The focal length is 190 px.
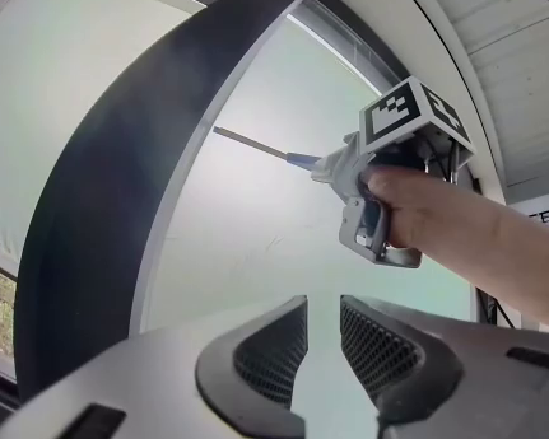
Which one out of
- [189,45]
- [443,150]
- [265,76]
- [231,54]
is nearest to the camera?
[443,150]

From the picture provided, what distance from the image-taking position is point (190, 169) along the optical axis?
27.0 cm

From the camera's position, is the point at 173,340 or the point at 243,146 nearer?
the point at 173,340

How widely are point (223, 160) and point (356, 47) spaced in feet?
3.32

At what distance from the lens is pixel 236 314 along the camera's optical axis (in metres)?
0.26

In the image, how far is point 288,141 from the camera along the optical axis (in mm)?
359

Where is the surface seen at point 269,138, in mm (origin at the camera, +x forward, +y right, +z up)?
(341, -13, 149)

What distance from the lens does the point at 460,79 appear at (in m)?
0.72

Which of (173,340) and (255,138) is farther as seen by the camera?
(255,138)

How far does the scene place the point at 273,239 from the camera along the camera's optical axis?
0.31 m

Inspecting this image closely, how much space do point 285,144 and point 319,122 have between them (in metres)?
0.13

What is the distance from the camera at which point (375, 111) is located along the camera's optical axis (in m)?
0.15

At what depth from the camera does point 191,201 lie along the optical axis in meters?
0.27

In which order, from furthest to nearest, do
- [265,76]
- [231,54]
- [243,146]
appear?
1. [265,76]
2. [243,146]
3. [231,54]

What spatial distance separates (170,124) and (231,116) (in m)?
0.18

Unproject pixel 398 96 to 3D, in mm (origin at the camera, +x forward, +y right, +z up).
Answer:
(124, 102, 108)

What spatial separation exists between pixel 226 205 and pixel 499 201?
106.32 inches

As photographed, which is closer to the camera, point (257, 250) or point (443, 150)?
point (443, 150)

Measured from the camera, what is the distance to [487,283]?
0.08 metres

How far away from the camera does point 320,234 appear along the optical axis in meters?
0.35

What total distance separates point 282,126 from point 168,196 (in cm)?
24.2

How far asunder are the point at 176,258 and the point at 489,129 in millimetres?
2378

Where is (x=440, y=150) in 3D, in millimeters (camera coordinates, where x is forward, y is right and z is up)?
(122, 142, 60)
